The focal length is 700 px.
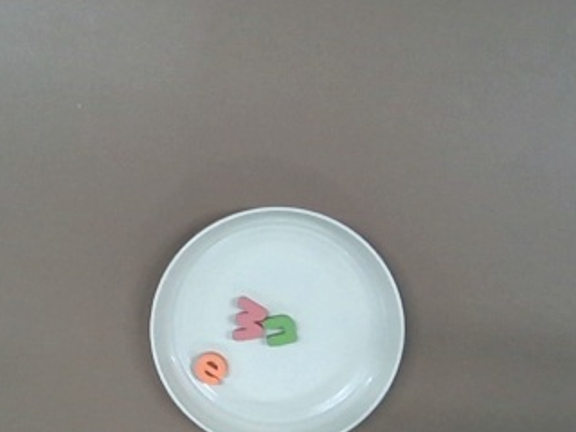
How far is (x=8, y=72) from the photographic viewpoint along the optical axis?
0.538 metres

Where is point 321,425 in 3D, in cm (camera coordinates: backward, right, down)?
(-56.0, 2.7, 17.1)

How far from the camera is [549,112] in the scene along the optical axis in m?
0.553

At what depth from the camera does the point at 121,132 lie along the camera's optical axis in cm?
54.5

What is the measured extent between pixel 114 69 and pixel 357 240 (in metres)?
0.228

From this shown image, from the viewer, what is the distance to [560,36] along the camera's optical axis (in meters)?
0.548

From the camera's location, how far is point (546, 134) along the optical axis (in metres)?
0.555

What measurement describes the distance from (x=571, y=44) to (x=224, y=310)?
13.11 inches

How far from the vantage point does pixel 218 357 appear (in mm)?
558

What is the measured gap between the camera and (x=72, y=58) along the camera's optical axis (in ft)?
1.765

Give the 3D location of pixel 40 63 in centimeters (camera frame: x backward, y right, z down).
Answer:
(-53.7, -19.2, -11.8)

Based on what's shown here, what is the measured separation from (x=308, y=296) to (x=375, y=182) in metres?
0.103

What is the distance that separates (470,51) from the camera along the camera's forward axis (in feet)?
1.793

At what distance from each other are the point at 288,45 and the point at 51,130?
0.643ft

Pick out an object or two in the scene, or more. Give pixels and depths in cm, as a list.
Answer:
- beige plate (330,269): 55.3 cm
